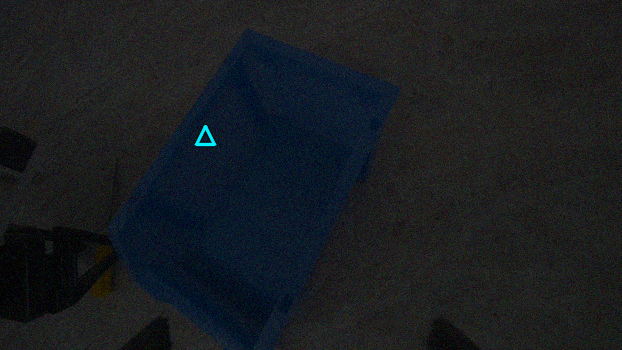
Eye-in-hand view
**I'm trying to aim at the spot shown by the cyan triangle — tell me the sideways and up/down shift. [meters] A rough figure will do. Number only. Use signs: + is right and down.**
[-0.09, +0.00]

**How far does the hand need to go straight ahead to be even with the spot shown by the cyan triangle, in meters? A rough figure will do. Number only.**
0.18

